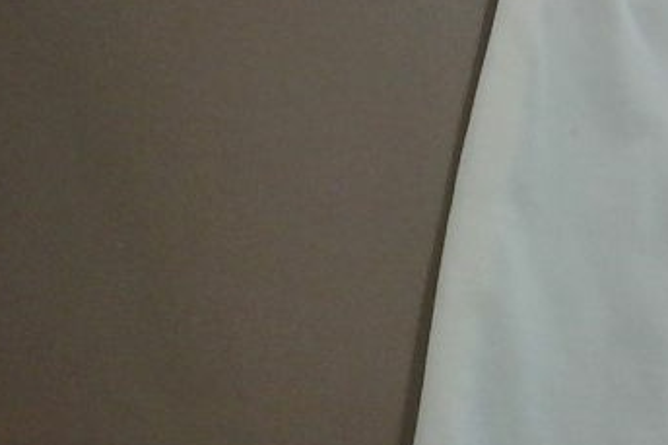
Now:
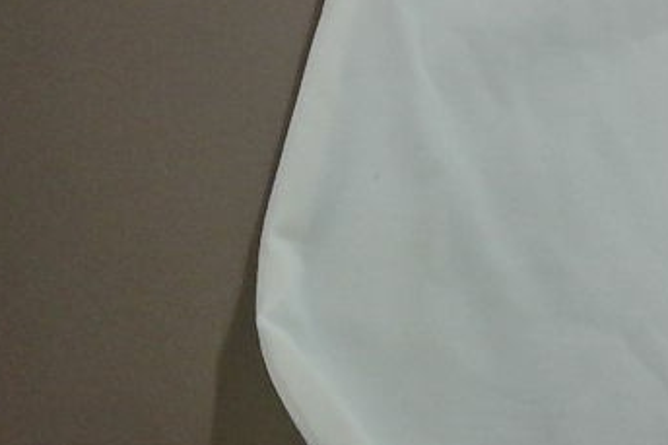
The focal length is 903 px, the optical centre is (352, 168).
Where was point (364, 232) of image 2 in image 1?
[565, 196]
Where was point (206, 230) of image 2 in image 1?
[393, 194]
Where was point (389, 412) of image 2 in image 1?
[597, 399]
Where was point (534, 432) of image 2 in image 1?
out of view
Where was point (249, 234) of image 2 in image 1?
[440, 198]
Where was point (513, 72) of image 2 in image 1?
out of view
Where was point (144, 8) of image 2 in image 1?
out of view
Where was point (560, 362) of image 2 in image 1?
out of view
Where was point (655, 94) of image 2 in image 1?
out of view
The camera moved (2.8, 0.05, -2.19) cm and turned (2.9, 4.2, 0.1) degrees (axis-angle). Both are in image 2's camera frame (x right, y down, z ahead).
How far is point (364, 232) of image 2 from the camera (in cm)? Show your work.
Same point in image 1: (565, 196)
Lens distortion: small
With the camera's turn undone = (565, 196) rotated by (-2.9, -4.2, -0.1) degrees = (497, 241)
Disparity in x = 497 − 364 = 133 px
Pixels from centre = 497 − 352 = 145 px
Depth = (focal length × move right − pixels from centre × move ahead) / disparity = (903 × 2.8 − 145 × (-2.19)) / 133 = (2528.4 − (-317.55)) / 133 = 2845.95 / 133 = 21.4 cm
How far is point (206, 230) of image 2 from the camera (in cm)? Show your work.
Same point in image 1: (393, 194)
Lens distortion: small
With the camera's turn undone = (393, 194) rotated by (-2.9, -4.2, -0.1) degrees = (327, 240)
Disparity in x = 327 − 206 = 121 px
Pixels from centre = 327 − 352 = -25 px
Depth = (focal length × move right − pixels from centre × move ahead) / disparity = (903 × 2.8 − (-25) × (-2.19)) / 121 = (2528.4 − 54.75) / 121 = 2473.65 / 121 = 20.4 cm
